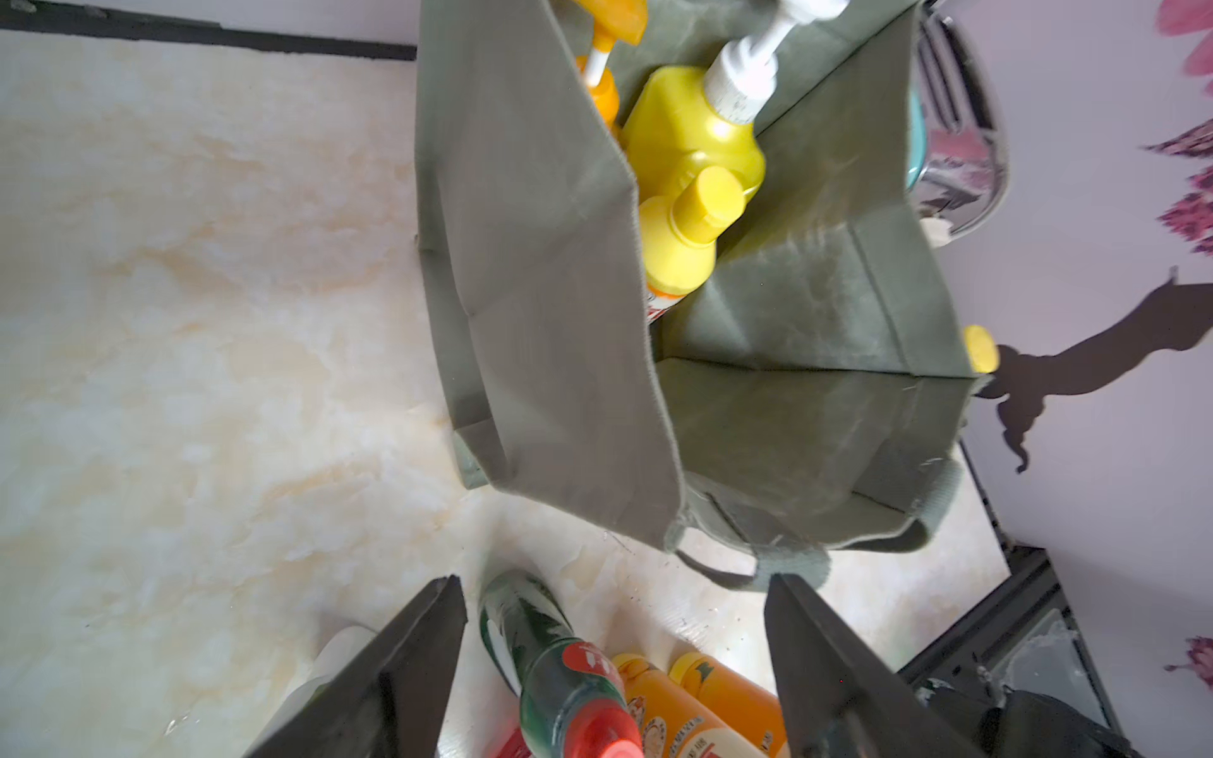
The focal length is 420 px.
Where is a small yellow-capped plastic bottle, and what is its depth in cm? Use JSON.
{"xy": [684, 222], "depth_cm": 20.5}
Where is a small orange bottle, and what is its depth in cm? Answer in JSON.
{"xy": [739, 701], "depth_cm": 29.9}
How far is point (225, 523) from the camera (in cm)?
28.2
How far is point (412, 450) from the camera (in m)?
0.335
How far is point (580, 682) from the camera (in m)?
0.186
